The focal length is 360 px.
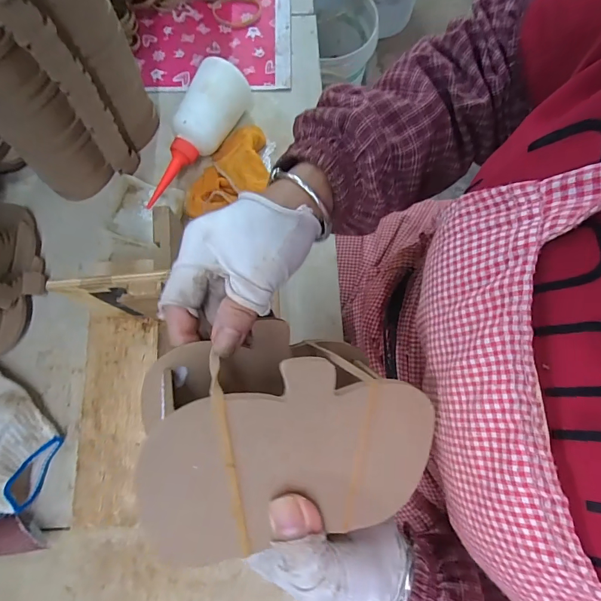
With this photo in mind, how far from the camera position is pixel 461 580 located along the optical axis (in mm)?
221

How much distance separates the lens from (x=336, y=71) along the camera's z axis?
96.8cm

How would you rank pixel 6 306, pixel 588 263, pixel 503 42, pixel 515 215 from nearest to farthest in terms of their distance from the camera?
pixel 588 263 < pixel 515 215 < pixel 503 42 < pixel 6 306

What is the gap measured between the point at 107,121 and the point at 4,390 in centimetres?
28.0

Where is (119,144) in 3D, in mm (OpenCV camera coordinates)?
(-195, -168, 391)

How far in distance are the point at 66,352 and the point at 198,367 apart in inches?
9.68

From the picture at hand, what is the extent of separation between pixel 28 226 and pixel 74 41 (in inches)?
7.71

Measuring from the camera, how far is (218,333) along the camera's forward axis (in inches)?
8.23

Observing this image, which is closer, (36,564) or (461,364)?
(461,364)

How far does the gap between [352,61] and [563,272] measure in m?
1.03

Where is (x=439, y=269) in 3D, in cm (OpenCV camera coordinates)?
(7.6, -1.7, 19.9)

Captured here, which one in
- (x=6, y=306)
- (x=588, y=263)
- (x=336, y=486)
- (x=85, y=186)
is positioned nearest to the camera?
(x=588, y=263)

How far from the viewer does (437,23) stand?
1410 mm

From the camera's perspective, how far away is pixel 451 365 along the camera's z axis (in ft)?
0.60

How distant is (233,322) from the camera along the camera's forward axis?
0.21m

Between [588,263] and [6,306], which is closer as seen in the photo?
[588,263]

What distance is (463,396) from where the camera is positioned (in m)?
0.18

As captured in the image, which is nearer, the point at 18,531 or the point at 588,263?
the point at 588,263

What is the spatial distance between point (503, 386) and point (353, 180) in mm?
149

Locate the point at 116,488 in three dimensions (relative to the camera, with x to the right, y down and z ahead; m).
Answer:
(-0.169, 0.173, 0.334)

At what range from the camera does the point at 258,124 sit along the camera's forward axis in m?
0.45

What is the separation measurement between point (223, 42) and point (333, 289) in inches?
14.07

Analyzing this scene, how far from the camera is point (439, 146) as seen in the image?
254mm
